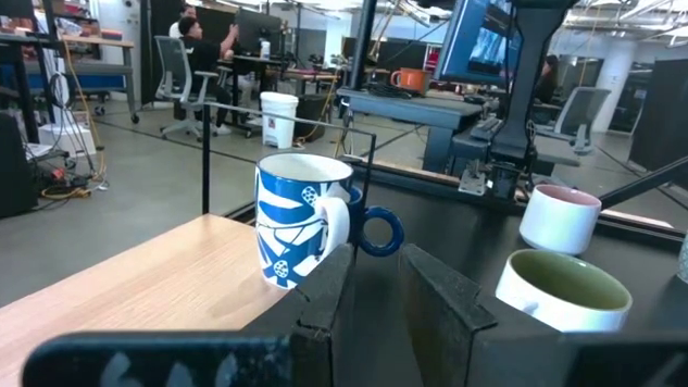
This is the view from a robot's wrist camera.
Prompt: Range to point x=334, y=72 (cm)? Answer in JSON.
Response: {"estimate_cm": 480.2}

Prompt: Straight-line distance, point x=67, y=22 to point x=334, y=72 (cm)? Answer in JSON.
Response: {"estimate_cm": 299.1}

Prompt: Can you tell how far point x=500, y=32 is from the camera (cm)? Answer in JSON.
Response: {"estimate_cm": 112.2}

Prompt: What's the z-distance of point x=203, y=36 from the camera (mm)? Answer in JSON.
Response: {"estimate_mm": 3987}

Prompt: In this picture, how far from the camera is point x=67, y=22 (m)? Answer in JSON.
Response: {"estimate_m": 3.707}

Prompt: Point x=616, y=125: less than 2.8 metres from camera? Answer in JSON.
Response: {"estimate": false}

